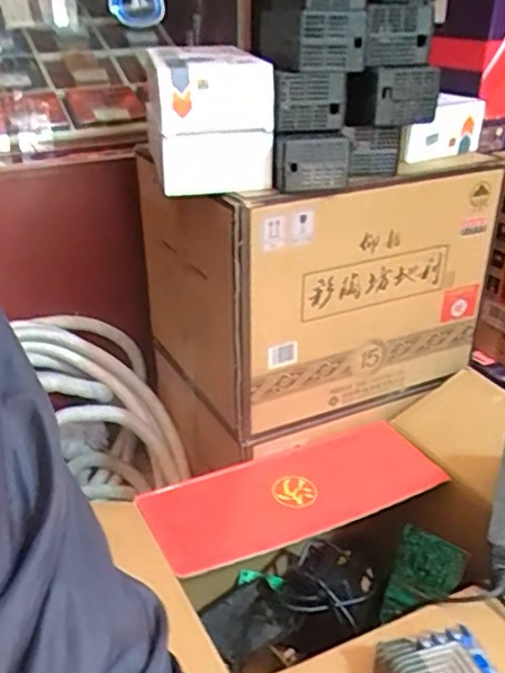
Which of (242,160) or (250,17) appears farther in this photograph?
(250,17)

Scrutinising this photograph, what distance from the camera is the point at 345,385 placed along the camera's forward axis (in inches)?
34.44

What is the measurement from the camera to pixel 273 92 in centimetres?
66.8

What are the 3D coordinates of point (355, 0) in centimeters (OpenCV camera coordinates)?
(9.7, -31.5, 63.2)

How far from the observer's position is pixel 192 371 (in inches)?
36.41

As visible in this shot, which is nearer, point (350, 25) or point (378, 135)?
point (350, 25)

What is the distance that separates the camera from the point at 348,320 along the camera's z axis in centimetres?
82.1

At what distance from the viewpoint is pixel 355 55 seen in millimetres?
662

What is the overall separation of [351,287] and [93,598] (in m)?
0.587

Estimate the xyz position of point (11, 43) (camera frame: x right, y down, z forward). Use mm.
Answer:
(-384, -466, 1058)

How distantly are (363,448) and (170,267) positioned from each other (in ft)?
1.190

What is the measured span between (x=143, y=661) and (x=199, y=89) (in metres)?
0.526

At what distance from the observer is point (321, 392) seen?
86.2 cm

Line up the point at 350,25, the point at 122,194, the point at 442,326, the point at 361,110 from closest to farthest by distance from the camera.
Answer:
the point at 350,25
the point at 361,110
the point at 442,326
the point at 122,194

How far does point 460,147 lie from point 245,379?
399 mm

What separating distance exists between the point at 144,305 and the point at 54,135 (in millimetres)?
299

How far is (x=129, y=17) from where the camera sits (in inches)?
35.81

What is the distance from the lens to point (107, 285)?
1.116m

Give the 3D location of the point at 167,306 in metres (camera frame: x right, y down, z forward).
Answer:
(-0.125, -0.043, 0.958)

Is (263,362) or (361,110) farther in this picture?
(263,362)

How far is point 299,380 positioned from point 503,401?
0.912ft

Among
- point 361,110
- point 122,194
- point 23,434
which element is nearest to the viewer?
point 23,434

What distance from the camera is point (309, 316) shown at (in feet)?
2.599
